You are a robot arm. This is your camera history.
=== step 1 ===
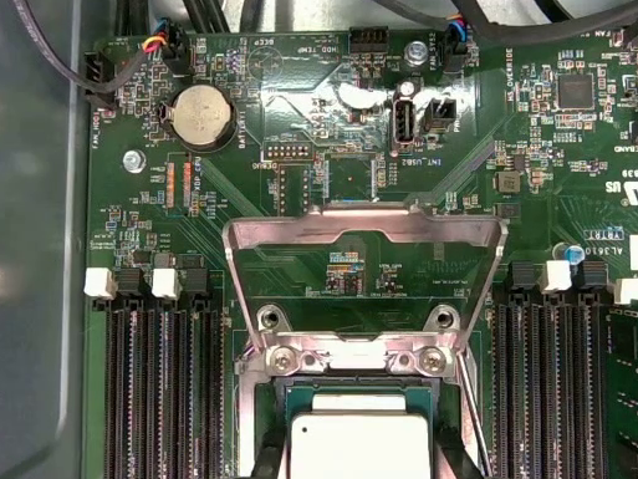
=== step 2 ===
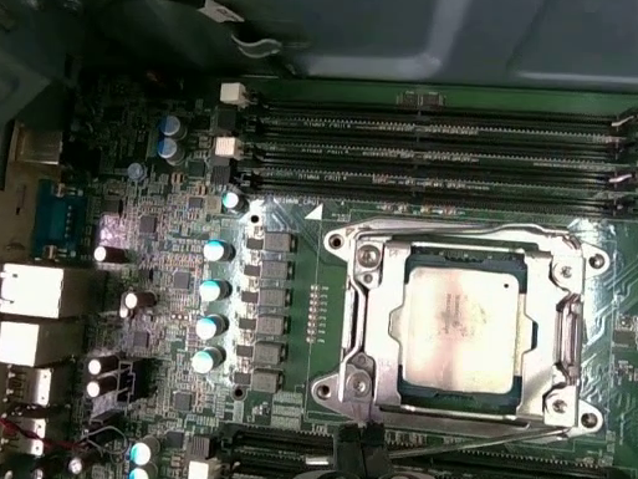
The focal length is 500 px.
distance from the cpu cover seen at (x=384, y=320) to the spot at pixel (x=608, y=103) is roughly 113 mm
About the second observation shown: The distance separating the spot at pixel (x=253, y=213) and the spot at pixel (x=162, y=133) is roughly 48 mm.
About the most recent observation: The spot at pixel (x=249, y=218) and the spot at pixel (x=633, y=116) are 142 mm apart.
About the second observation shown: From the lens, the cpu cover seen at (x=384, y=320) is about 176 mm away.
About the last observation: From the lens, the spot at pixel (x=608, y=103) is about 177 mm away.
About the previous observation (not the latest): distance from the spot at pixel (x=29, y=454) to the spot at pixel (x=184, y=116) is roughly 111 mm
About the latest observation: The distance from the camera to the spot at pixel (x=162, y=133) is 193 mm.
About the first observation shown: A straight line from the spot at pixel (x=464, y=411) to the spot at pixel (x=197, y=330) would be 89 mm long.
